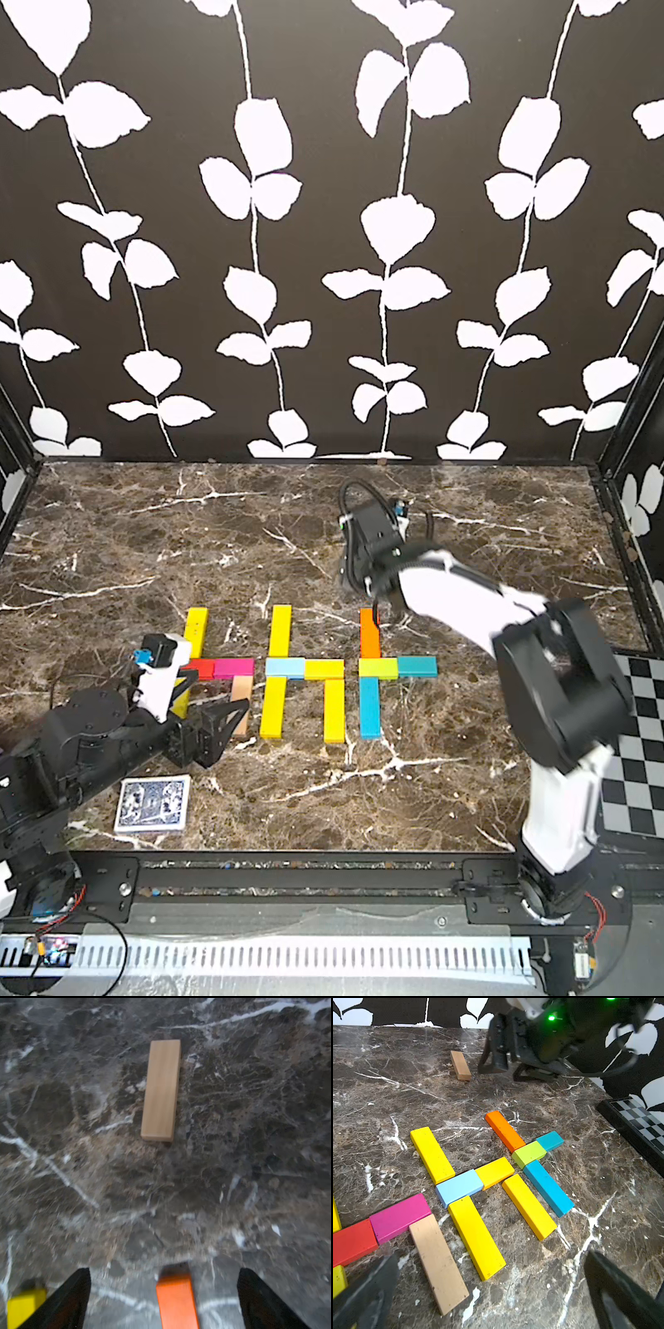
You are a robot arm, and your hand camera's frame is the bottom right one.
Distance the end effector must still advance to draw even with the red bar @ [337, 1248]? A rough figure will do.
7cm
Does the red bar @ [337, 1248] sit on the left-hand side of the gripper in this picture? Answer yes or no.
yes
